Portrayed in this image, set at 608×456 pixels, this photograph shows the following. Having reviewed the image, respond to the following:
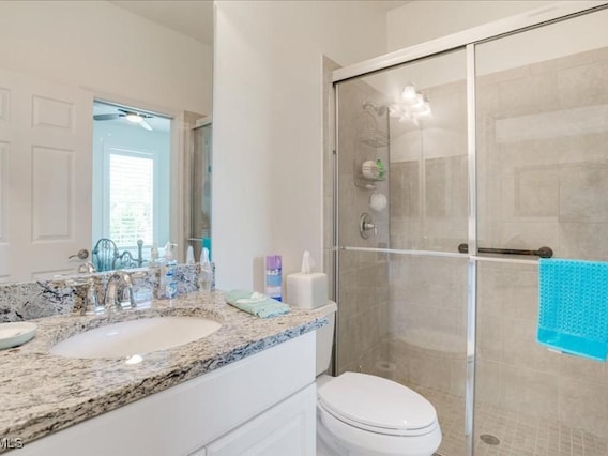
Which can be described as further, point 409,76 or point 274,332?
point 409,76

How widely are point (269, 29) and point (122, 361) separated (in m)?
1.50

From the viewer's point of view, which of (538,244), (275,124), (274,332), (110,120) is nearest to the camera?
(274,332)

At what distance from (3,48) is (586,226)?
7.91 ft

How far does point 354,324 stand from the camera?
2.17 m

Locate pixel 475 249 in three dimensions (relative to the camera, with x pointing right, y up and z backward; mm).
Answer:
(807, -103, -1733)

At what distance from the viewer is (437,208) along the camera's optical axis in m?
2.12

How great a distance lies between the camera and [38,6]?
0.96 metres

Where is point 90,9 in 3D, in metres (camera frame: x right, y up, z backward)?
(-0.64, 0.65, -1.06)

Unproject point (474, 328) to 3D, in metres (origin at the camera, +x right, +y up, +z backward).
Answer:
(0.85, -0.50, -1.83)

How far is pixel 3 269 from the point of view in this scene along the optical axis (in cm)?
90

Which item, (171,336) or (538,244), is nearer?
(171,336)

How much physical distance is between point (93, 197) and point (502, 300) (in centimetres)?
211

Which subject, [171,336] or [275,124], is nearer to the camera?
[171,336]

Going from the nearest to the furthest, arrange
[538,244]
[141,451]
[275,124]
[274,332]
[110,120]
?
1. [141,451]
2. [274,332]
3. [110,120]
4. [275,124]
5. [538,244]

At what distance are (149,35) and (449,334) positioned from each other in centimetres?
211

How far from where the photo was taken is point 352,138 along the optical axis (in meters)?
2.12

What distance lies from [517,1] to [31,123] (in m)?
2.46

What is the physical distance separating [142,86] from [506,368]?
233 centimetres

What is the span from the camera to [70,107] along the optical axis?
40.0 inches

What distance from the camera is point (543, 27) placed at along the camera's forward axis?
1.54m

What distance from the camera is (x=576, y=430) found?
1933mm

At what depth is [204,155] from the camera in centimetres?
137
